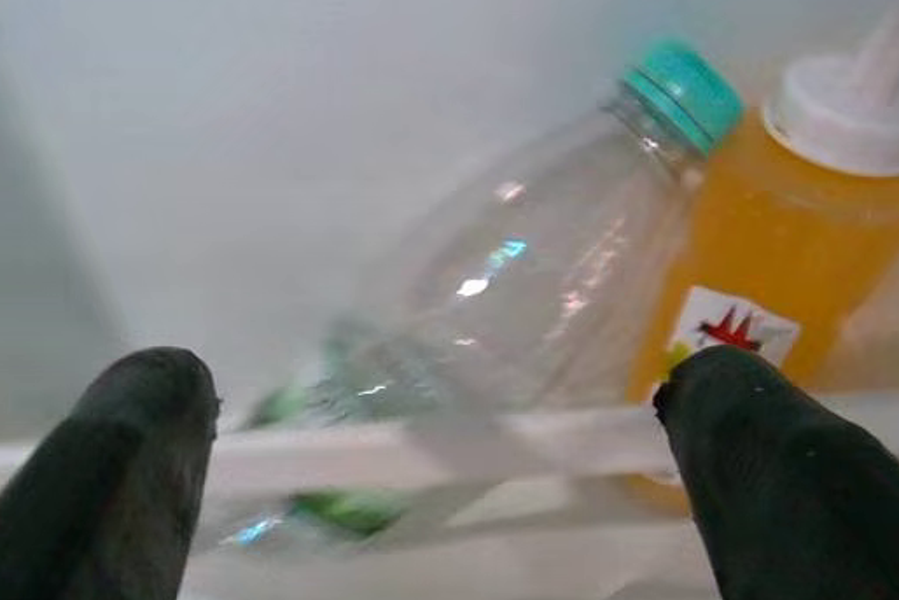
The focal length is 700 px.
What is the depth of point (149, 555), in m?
0.073
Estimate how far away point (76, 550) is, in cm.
6.1
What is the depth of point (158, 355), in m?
0.094
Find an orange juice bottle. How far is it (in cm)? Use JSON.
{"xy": [822, 184], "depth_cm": 14.6}
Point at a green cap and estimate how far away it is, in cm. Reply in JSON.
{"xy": [674, 79], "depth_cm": 16.7}
